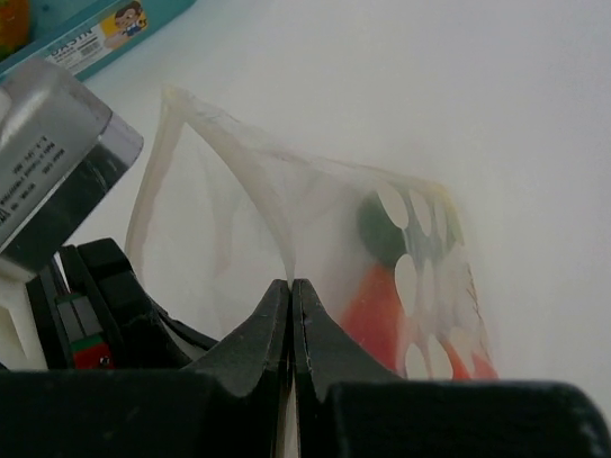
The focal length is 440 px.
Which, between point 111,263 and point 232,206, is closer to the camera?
point 111,263

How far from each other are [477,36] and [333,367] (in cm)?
44.3

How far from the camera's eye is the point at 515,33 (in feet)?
1.415

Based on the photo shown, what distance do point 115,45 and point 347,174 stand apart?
0.241m

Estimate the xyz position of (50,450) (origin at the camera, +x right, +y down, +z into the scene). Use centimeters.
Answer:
(-1.8, 1.5, 3.0)

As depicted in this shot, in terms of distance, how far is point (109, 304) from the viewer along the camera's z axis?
0.118 metres

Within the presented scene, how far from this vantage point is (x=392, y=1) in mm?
442

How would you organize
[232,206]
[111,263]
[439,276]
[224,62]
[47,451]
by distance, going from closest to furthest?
[47,451]
[111,263]
[439,276]
[232,206]
[224,62]

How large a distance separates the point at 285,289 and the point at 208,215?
0.278 metres

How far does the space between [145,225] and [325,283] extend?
165mm

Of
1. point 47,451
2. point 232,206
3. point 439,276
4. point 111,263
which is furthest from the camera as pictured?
point 232,206

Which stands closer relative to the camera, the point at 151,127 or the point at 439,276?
the point at 439,276

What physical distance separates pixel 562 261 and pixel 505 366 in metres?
0.102

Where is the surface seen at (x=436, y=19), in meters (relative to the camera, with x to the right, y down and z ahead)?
(0.130, -0.208, 0.436)

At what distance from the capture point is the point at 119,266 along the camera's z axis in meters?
0.133

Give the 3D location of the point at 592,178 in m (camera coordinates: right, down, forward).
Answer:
(0.255, -0.045, 0.390)

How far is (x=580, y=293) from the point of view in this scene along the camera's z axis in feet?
1.189

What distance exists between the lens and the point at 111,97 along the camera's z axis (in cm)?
41.2

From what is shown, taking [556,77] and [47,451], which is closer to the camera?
[47,451]

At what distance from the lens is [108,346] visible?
110 millimetres

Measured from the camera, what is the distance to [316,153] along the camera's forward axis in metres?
0.396

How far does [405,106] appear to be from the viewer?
409mm

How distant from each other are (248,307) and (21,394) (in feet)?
1.126
